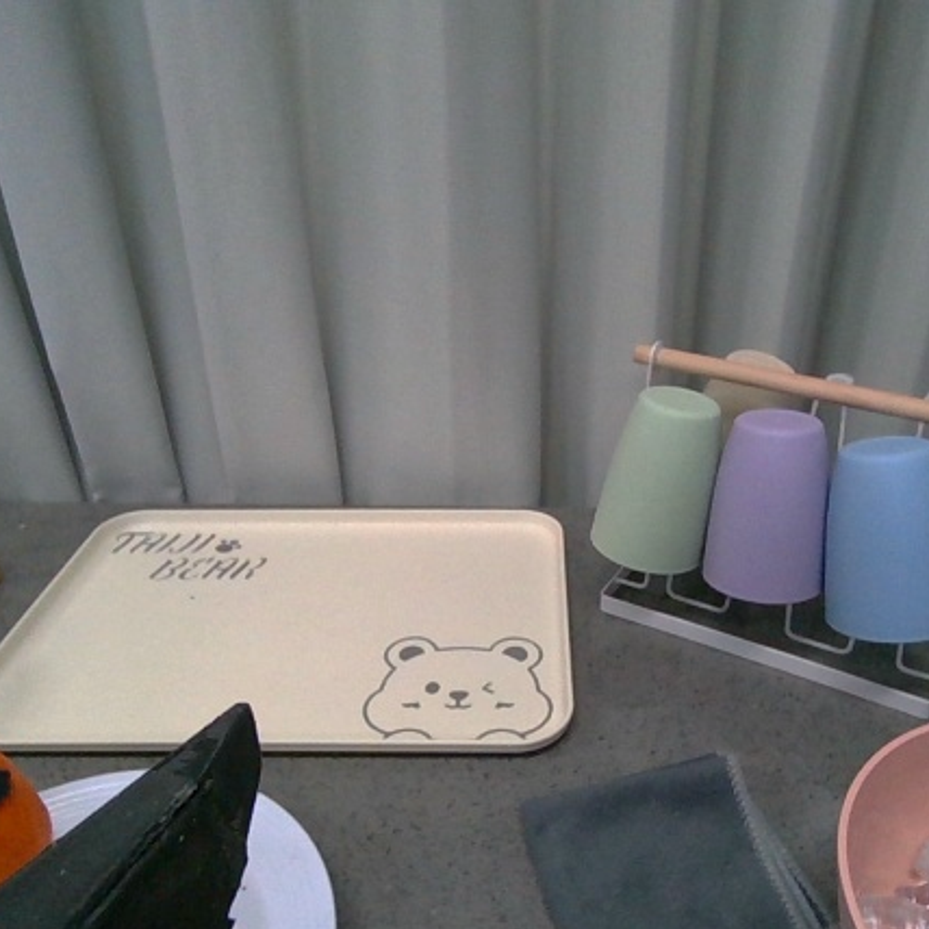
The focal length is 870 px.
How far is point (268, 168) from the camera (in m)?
0.62
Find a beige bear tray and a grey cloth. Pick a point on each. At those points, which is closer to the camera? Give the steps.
Beige bear tray: pixel (374, 630), depth ~ 61.5 cm
Grey cloth: pixel (682, 906), depth ~ 40.9 cm
Depths: 40.9 < 61.5
Closer to the camera: grey cloth
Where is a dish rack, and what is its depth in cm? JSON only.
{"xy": [788, 639], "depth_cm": 59.2}
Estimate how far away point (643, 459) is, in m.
0.56
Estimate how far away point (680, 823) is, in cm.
45.2
